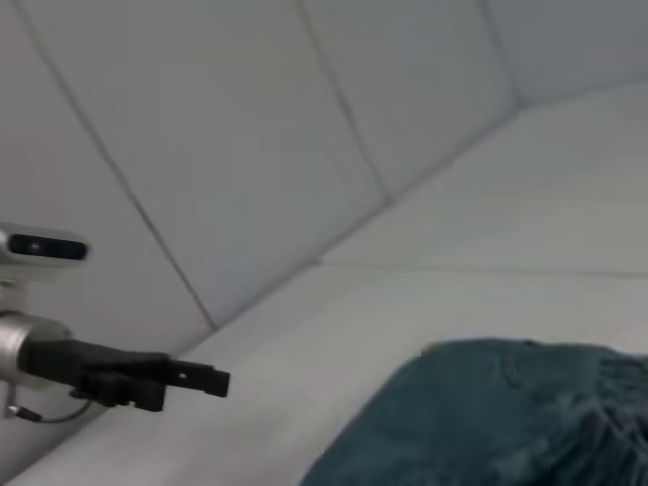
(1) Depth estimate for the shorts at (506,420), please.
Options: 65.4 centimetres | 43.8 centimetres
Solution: 43.8 centimetres
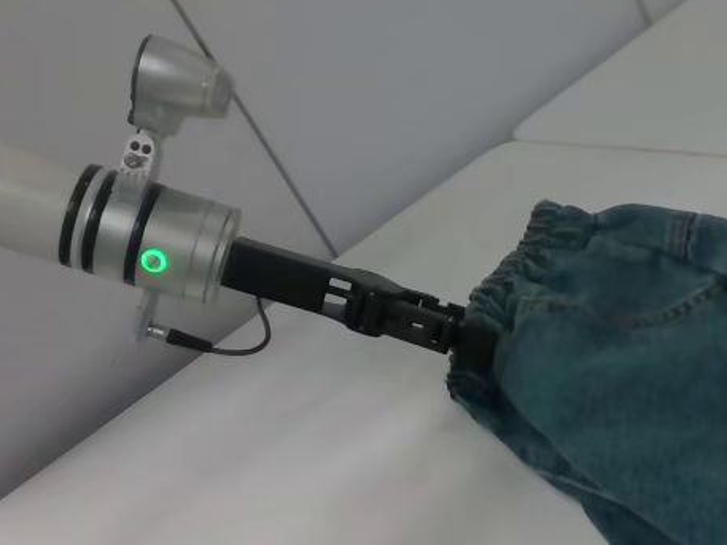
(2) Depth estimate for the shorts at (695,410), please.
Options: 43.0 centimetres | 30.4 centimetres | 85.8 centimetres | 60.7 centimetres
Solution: 43.0 centimetres
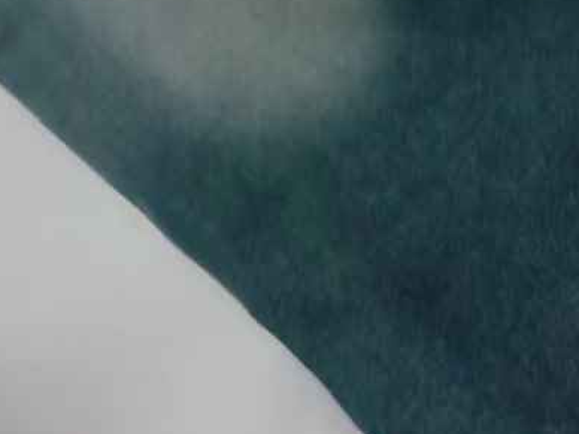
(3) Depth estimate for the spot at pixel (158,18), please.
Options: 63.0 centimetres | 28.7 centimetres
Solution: 28.7 centimetres
